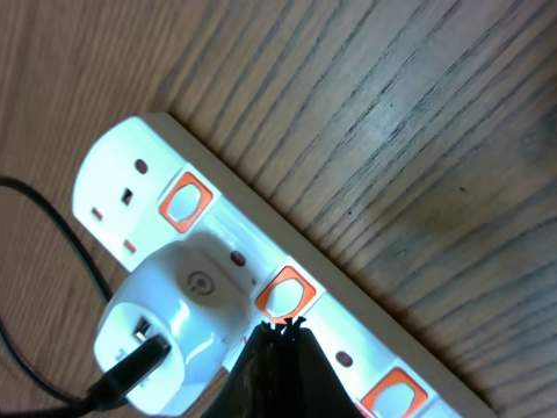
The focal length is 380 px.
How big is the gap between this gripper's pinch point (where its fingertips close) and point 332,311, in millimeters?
47

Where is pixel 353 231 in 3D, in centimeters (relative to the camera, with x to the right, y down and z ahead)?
(2.9, 0.9, 14.7)

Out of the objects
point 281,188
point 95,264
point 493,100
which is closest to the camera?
point 493,100

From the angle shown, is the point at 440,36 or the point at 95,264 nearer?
the point at 440,36

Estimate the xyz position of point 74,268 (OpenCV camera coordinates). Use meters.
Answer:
(-0.128, 0.038, 0.241)

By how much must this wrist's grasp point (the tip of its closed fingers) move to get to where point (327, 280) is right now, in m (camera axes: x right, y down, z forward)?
(0.016, -0.007, 0.049)

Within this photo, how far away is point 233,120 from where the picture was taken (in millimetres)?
155

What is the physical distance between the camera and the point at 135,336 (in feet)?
0.436

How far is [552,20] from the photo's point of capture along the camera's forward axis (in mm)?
99

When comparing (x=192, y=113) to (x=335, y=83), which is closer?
(x=335, y=83)

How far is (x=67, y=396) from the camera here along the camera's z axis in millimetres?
304

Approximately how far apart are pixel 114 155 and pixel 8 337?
0.262 m

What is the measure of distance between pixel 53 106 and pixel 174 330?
0.150 meters

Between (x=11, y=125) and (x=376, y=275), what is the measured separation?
0.732 feet

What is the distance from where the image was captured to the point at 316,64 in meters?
0.132

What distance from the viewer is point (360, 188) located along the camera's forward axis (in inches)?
5.50

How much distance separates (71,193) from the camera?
0.219 metres

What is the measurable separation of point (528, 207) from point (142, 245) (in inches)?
5.82

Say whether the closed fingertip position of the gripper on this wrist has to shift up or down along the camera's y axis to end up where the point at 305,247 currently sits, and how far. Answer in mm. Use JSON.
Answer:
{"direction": "up", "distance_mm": 19}

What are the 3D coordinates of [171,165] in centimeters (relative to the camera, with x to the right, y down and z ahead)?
(-4.2, -1.7, 15.1)

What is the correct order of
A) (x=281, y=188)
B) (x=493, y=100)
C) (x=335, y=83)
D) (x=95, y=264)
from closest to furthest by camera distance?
1. (x=493, y=100)
2. (x=335, y=83)
3. (x=281, y=188)
4. (x=95, y=264)

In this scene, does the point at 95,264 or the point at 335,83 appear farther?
the point at 95,264

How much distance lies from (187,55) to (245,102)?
0.032m

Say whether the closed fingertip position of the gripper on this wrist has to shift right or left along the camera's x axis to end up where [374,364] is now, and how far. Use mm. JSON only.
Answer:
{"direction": "right", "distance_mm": 32}

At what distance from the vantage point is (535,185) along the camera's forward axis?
11.3 cm

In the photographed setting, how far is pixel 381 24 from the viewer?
11.8 cm
